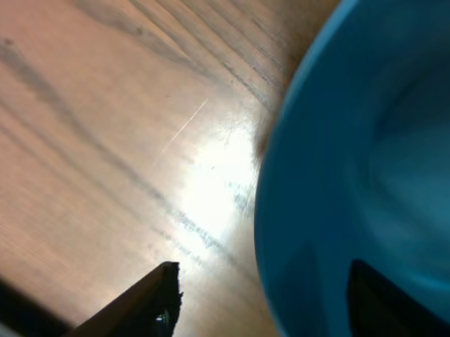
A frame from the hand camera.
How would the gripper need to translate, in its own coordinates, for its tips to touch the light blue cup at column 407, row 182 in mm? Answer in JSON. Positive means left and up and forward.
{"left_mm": -65, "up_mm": 11, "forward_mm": 42}
